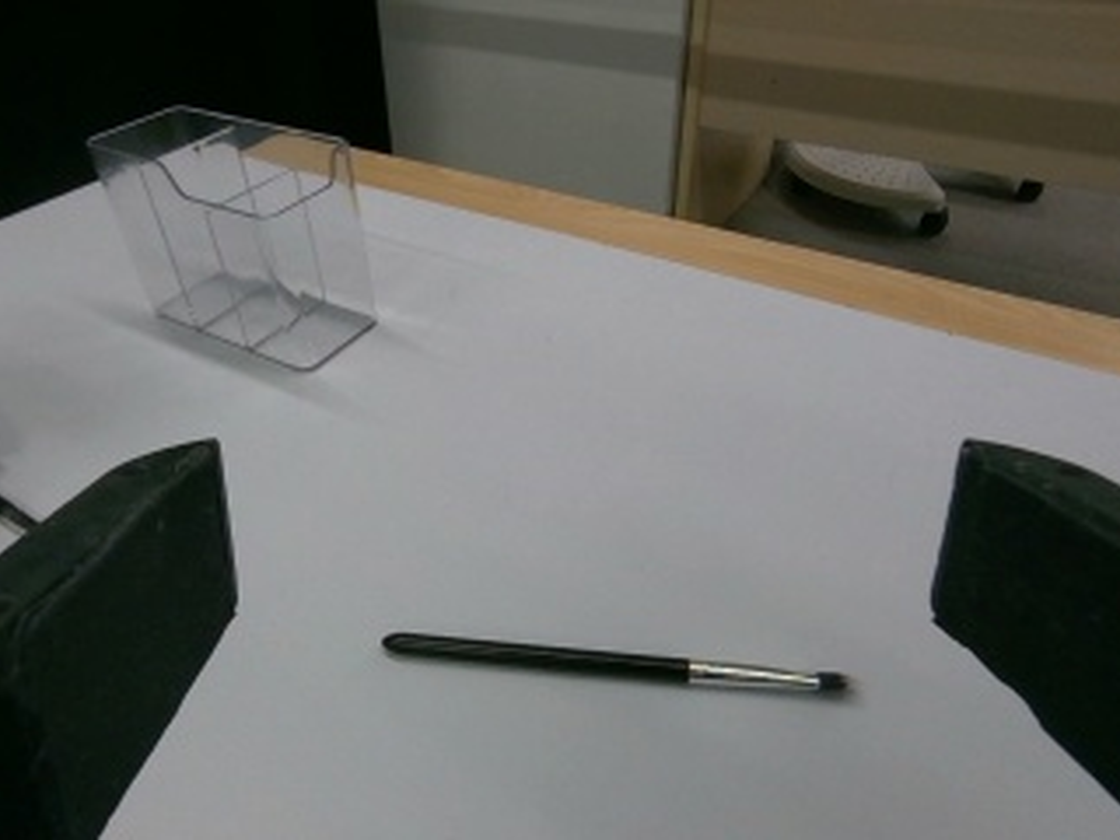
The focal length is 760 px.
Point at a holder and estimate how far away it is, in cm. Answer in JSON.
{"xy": [239, 239], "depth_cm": 34.7}
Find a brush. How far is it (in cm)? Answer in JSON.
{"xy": [614, 666], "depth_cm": 24.9}
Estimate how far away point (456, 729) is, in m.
0.237
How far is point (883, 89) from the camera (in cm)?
124.8
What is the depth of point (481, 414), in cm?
35.5
